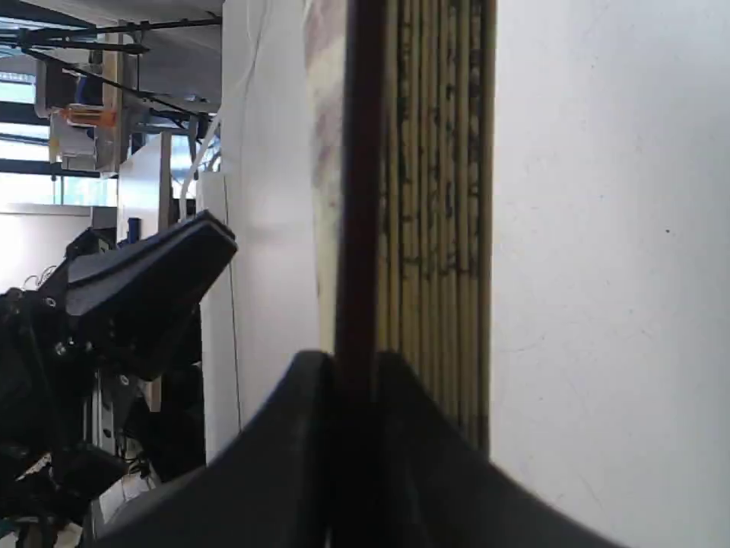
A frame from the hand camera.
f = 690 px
[request] Depth to pixel <294, 397>, please. Report lengths in meters.
[reply] approx. 0.10 meters
[request] Depth to pixel <151, 101>, please. Report lengths in meters.
[reply] approx. 3.26 meters
[request] Depth to pixel <414, 395>, please. Report lengths in meters.
[reply] approx. 0.10 meters
[request] Depth to pixel <318, 473>, please. Report lengths in meters.
[reply] approx. 0.08 meters
